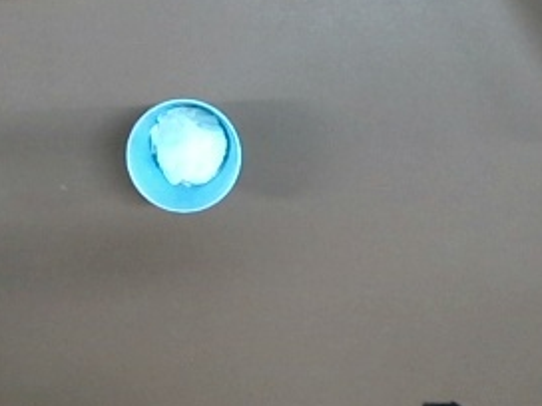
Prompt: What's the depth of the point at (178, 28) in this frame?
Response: 57.3 centimeters

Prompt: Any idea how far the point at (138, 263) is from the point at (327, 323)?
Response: 15.8 centimeters

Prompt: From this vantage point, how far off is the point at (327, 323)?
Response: 62.9 centimeters

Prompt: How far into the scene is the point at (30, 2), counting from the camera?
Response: 56.3 centimeters

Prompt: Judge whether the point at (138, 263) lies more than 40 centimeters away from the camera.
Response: yes

